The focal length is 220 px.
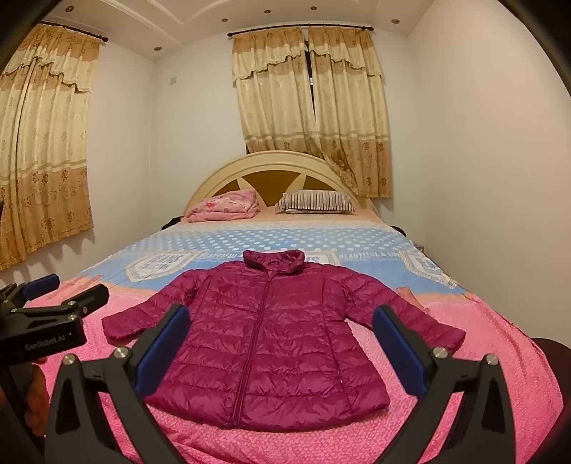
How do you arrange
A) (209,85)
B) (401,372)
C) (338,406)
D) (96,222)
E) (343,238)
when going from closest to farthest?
(401,372) < (338,406) < (343,238) < (96,222) < (209,85)

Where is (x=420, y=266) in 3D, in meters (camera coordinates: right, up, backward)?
(0.546, -0.088, -0.714)

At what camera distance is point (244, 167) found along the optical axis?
2.009 m

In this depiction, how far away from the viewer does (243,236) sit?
1.207 meters

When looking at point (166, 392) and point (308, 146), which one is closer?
point (166, 392)

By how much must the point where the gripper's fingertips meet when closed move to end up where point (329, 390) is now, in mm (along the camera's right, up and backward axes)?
(75, -183, -138)

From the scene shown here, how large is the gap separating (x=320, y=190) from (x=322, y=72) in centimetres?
122.1

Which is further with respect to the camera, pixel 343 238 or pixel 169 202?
pixel 169 202

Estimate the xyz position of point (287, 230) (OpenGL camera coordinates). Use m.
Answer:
(0.053, 0.077, -1.271)

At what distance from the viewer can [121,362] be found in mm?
57

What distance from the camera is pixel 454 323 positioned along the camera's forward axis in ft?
1.222

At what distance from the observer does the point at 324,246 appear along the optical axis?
97.7cm

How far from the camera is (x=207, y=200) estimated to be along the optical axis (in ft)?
5.981

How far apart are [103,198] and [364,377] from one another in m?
2.269

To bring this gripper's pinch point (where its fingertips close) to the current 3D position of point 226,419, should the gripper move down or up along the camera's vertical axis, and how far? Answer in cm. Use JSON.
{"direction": "down", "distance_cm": 21.0}

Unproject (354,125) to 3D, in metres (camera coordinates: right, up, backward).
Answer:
(0.695, 1.083, -1.707)

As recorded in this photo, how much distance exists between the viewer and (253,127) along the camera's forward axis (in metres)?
1.904

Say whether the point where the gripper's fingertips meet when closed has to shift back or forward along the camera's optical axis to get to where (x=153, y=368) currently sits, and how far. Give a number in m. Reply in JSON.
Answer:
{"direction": "back", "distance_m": 0.060}

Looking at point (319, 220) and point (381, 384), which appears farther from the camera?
point (319, 220)

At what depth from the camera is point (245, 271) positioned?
687 millimetres

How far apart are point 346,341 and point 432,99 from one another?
2137 mm

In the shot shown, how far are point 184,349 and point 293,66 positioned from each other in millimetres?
2343

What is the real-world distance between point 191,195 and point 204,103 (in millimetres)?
1040

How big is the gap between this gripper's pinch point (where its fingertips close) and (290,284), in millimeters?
477

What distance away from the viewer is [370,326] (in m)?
0.419

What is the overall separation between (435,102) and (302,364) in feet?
7.138

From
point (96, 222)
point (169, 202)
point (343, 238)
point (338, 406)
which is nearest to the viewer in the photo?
point (338, 406)
